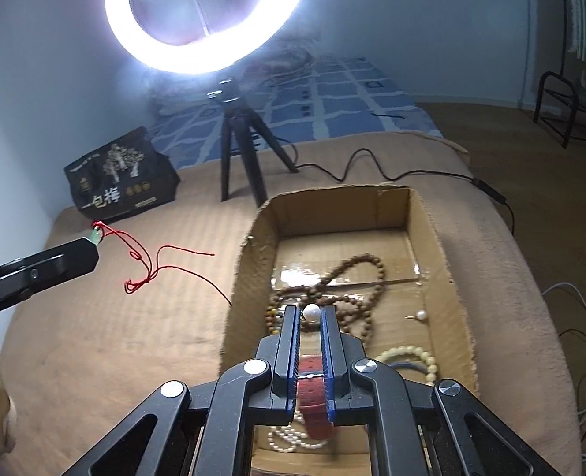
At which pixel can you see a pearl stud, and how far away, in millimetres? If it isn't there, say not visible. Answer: (421,315), 223 mm
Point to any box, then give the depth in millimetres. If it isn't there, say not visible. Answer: (245,286), 241 mm
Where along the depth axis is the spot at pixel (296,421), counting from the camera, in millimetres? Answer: 185
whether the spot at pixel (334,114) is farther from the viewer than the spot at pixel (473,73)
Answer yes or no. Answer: No.
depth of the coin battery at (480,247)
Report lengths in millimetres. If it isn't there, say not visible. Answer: not visible
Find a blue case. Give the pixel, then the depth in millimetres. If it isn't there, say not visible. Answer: not visible
